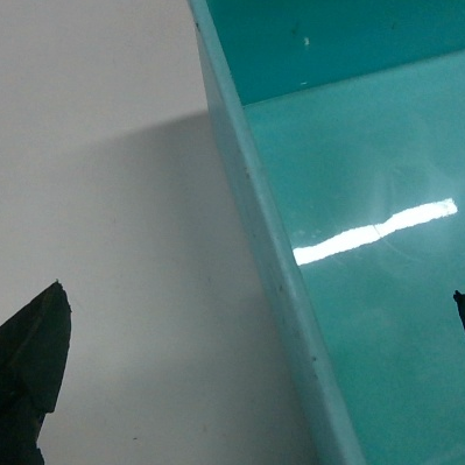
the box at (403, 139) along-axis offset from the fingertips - 12.2cm
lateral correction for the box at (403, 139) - 7.2cm right
